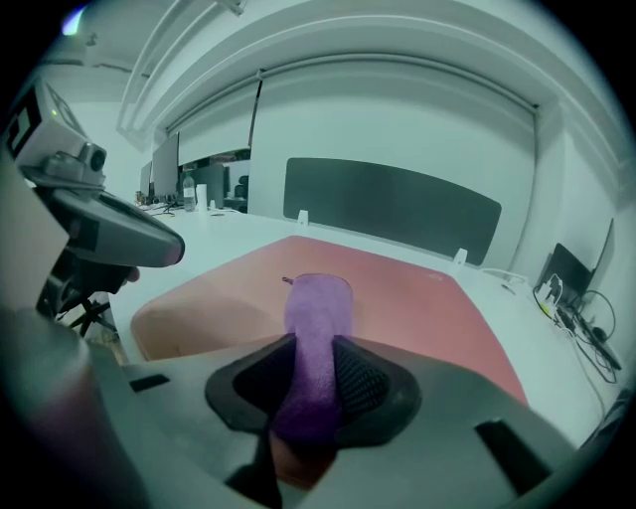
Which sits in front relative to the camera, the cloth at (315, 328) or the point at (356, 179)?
The cloth at (315, 328)
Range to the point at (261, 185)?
34.9 inches
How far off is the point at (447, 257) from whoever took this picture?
16.7 inches
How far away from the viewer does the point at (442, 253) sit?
16.8 inches
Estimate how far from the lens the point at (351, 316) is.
5.1 inches
